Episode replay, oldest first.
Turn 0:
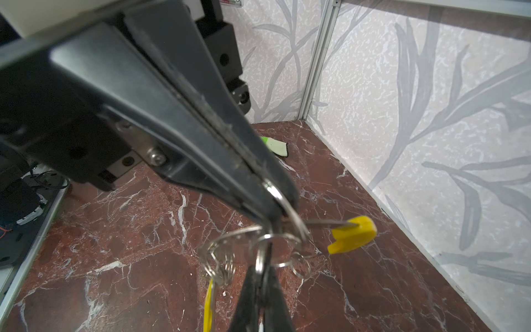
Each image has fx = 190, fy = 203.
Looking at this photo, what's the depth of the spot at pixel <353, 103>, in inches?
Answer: Depth: 22.5 in.
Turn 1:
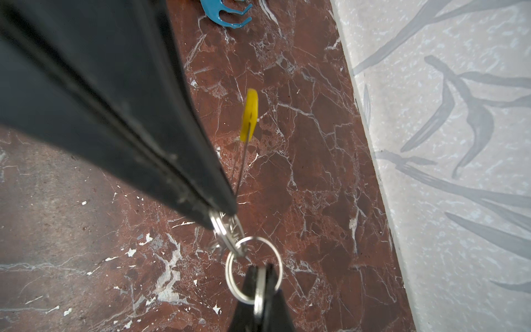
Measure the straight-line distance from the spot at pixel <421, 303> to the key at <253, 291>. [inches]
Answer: I'd say 22.3 in.
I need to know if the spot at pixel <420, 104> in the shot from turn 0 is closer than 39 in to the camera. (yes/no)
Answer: Yes.
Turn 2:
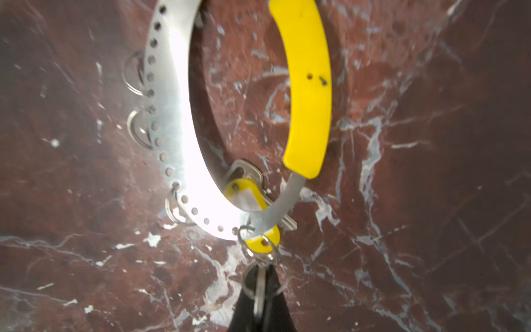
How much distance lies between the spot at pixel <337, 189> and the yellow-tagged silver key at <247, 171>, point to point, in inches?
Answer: That's roughly 2.2 in.
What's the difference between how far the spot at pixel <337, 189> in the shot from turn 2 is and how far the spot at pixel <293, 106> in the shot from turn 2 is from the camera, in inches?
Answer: Around 0.8 in deeper.
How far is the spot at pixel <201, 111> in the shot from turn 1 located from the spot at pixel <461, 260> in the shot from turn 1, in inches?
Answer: Around 21.4 in.
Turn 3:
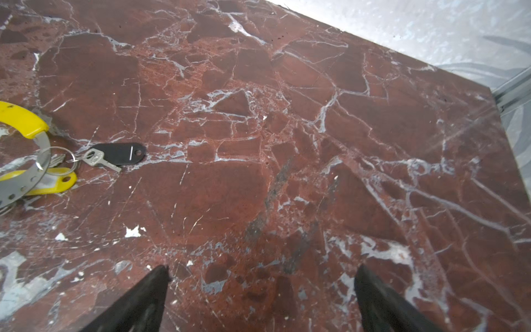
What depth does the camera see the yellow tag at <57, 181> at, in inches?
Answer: It's roughly 6.2 in from the lens.
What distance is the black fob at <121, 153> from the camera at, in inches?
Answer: Estimated at 6.9 in.
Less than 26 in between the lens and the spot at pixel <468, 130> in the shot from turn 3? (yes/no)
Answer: Yes.
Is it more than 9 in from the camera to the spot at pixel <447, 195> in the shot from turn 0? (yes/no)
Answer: Yes.
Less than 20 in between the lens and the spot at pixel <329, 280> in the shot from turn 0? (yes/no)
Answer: Yes.
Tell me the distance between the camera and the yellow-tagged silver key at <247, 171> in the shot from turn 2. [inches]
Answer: Close to 4.4 in.
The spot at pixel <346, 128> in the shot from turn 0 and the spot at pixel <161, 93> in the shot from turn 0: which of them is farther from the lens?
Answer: My answer is the spot at pixel <346, 128> in the shot from turn 0.
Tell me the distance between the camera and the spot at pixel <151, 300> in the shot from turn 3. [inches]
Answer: About 3.1 in from the camera.
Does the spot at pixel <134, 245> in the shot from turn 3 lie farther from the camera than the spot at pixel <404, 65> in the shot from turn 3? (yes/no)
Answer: No.
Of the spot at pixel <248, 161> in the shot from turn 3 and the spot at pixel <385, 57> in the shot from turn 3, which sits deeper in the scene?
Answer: The spot at pixel <385, 57> in the shot from turn 3 is further away.
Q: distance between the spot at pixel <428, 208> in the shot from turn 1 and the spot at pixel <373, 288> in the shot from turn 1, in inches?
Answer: Looks like 7.6 in.
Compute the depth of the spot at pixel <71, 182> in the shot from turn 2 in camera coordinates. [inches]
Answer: 4.8 in or so.
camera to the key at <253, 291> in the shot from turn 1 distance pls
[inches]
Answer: The depth is 2.9 in.
